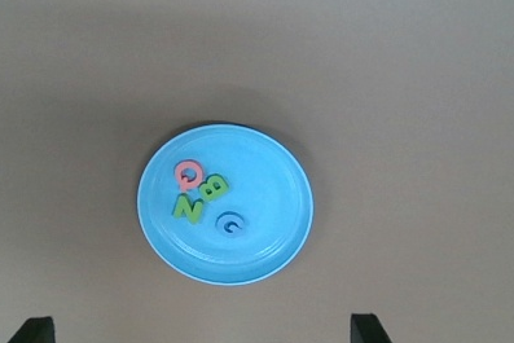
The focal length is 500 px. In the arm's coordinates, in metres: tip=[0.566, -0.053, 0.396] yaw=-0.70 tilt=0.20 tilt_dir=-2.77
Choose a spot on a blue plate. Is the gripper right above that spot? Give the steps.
Blue plate: pixel (225, 198)
Going straight down, the gripper lands at: (257, 91)
Gap right in the image ≈ -0.036 m
Gap up in the image ≈ -0.125 m
Image right, in the arm's axes = (cos(yaw), sin(yaw)) = (cos(-0.70), sin(-0.70)) = (0.765, -0.644)
Image up, in the arm's axes = (-sin(yaw), cos(yaw)) = (0.644, 0.765)
Move = gap right · image right + gap up · image up = -0.036 · (0.765, -0.644) + (-0.125) · (0.644, 0.765) = (-0.108, -0.072) m
Goal = tip + move = (0.566, -0.053) + (-0.108, -0.072) = (0.458, -0.125) m
Distance to move = √((-0.108)² + (-0.072)²) = 0.130 m
Lined up (within 0.02 m)? 0.130 ≥ 0.02, so no
